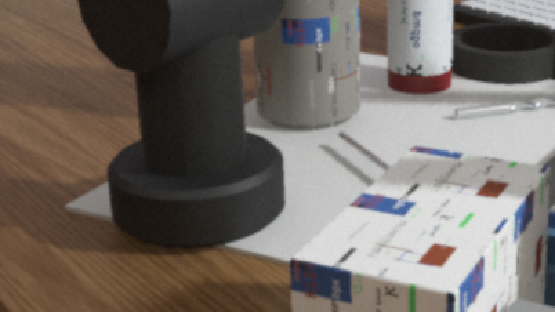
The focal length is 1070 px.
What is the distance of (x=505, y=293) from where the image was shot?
0.444 metres

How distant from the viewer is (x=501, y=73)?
819 millimetres

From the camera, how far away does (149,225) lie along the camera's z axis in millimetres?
590

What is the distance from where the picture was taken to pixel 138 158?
625 mm

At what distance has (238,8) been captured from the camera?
567 mm

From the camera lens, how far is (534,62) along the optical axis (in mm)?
816

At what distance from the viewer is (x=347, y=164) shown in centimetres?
69.0

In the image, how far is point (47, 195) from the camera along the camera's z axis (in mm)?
675
